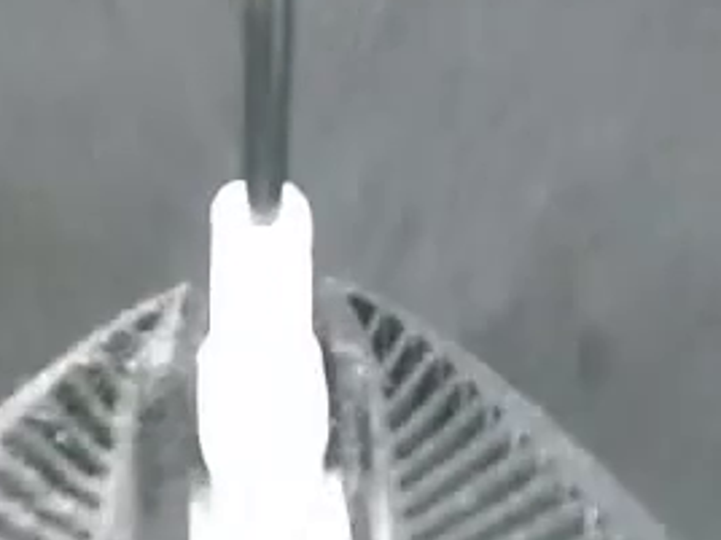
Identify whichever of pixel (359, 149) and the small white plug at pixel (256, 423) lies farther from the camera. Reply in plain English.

Farther: pixel (359, 149)

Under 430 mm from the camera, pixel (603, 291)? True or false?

true

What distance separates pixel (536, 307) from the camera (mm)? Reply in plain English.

The depth is 197 mm.

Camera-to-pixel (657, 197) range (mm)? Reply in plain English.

It's 200 mm away.

